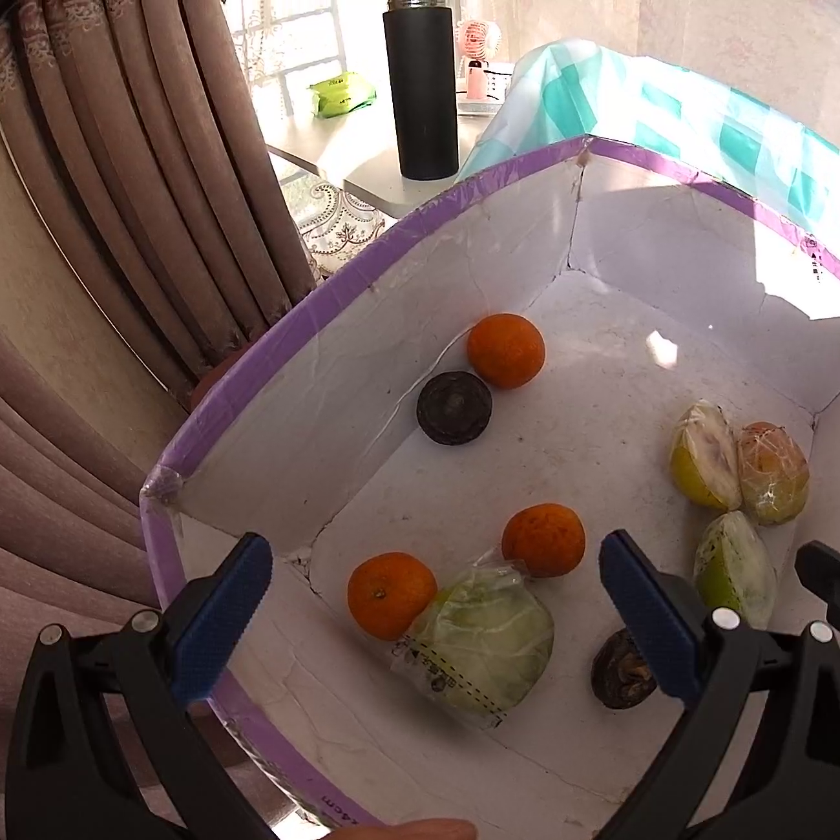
Suppose the gripper picks items starting from the bottom of the frame and working up. Which of the plastic-wrapped green fruit @ column 703, row 459 or the green packet @ column 340, row 94 does it pick second?
Answer:
the green packet
Advising a photographer using on-camera flash on two matching objects: which risks being underexposed, the green packet @ column 340, row 94 or the dark fruit @ column 455, row 404?
Answer:
the green packet
Sweeping a sheet leftward across the whole view, which ends up covered last: the plastic-wrapped green fruit @ column 703, row 459 or the dark fruit @ column 455, row 404?
Answer:
the dark fruit
If the robot grabbed at the view's centre and missed the plastic-wrapped green fruit @ column 703, row 459, which way should the next attempt move, right or left?
Answer:
right
